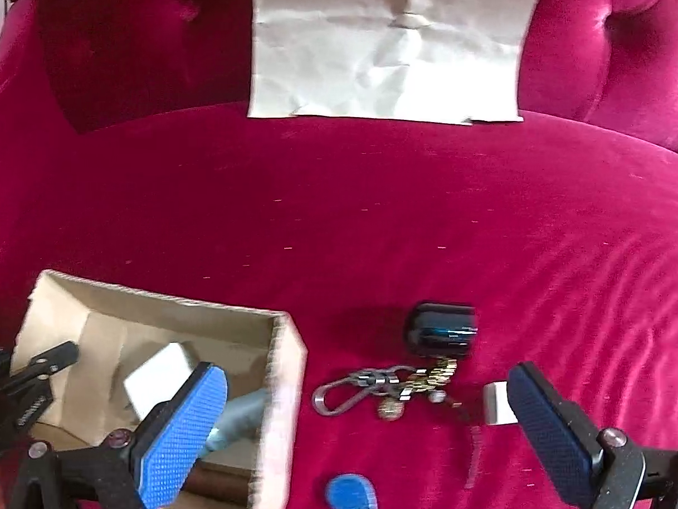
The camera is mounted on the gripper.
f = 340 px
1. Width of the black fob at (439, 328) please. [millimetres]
44 mm
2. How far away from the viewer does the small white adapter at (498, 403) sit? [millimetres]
185 mm
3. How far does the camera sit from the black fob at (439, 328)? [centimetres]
19.8 cm
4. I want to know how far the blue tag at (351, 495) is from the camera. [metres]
0.173 m
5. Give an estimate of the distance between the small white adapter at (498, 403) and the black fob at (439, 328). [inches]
2.4 in
